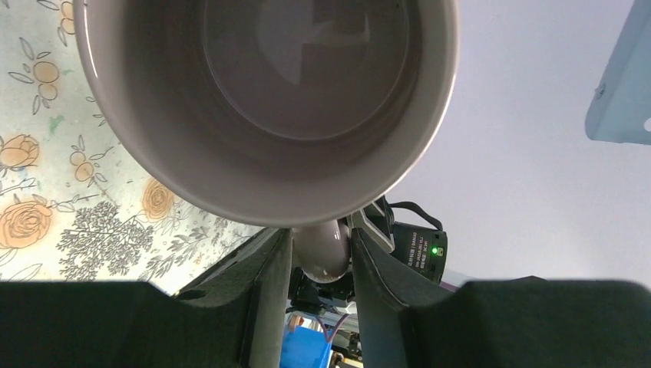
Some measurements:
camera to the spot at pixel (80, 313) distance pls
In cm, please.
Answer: About 3.2 cm.
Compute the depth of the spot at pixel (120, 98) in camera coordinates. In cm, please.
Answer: About 8.4 cm.
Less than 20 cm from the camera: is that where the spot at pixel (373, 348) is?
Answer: Yes.
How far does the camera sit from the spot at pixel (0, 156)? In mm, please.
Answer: About 160 mm.
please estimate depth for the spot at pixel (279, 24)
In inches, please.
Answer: About 4.9 in.
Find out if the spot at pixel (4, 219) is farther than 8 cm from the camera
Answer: Yes.
